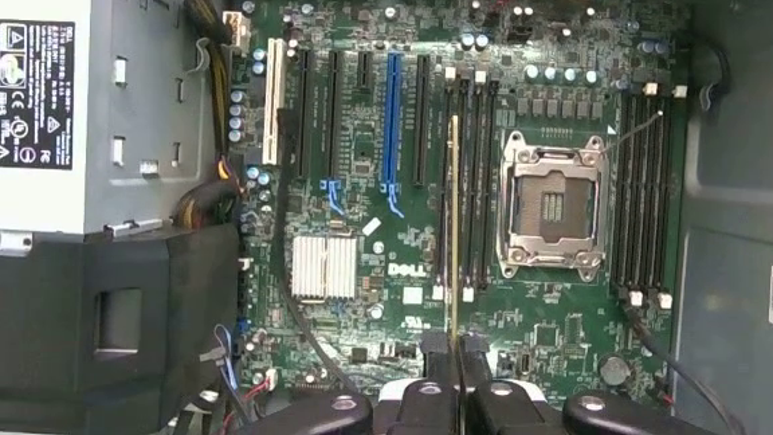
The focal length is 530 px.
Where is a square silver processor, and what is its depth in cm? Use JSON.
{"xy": [553, 196], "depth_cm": 37.1}
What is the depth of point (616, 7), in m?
0.371
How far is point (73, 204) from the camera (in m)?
0.231
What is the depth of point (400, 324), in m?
0.377
